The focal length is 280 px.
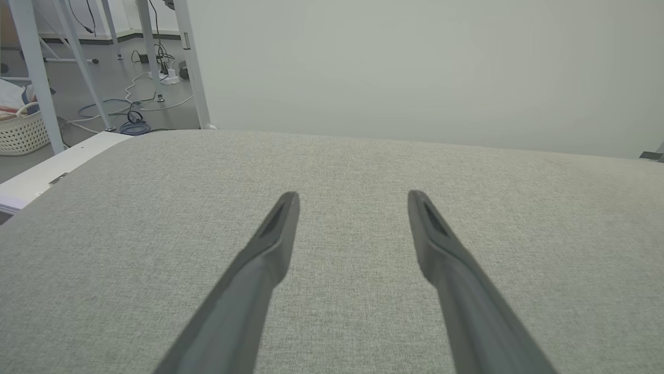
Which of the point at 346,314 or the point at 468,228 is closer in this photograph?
the point at 346,314

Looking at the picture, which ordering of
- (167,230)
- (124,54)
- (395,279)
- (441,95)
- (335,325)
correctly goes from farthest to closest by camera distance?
(124,54)
(441,95)
(167,230)
(395,279)
(335,325)

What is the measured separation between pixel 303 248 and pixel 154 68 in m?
1.577

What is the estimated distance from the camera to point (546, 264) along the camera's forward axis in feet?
0.794

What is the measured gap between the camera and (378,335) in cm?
19.3

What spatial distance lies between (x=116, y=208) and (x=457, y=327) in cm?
33.6

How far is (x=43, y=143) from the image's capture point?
987 mm

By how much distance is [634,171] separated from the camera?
0.416 metres

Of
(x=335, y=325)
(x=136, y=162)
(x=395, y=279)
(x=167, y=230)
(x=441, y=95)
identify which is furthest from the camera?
(x=441, y=95)

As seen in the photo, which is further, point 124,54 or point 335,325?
point 124,54

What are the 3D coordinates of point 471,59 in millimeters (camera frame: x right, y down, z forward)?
(295, -271, 565)

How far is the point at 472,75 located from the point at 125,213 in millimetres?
657

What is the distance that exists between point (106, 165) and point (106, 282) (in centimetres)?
21.2

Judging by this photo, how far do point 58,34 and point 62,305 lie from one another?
3245 millimetres

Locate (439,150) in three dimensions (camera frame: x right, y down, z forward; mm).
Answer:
(168, -58, 427)

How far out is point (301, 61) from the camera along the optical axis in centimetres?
59.9

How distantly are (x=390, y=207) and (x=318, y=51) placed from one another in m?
0.435

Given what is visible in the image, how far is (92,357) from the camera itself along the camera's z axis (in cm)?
17.5

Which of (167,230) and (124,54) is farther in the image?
(124,54)

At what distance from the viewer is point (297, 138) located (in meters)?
0.441

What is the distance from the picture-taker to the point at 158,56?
1.928 meters

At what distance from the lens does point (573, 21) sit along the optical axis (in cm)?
50.2

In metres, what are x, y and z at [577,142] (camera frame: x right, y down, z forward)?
(0.619, -0.112, 0.658)
